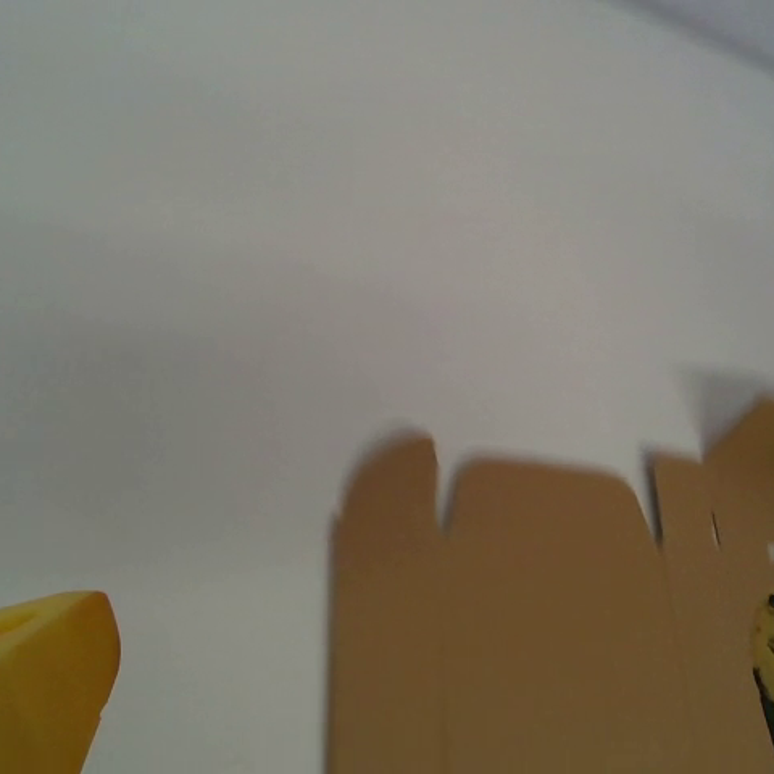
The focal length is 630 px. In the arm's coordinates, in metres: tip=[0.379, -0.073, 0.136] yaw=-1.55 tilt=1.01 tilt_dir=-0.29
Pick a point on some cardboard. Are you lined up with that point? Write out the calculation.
Cardboard: at (532, 637)
Going straight down, the gripper lands at: (262, 669)
Error right in the image ≈ 0.096 m
Error up in the image ≈ 0.013 m
Image right, in the arm's axes = (cos(yaw), sin(yaw)) = (cos(-1.55), sin(-1.55)) = (0.021, -1.000)
Image up, in the arm's axes = (-sin(yaw), cos(yaw)) = (1.000, 0.021)
Move = error right * image right + error up * image up = 0.096 * (0.021, -1.000) + 0.013 * (1.000, 0.021) = (0.015, -0.096) m
New position = tip + move = (0.379, -0.073) + (0.015, -0.096) = (0.394, -0.169) m
Length of the move = sqrt(0.015^2 + (-0.096)^2) = 0.097 m
Lined up (within 0.02 m)? 0.097 >= 0.02, so no
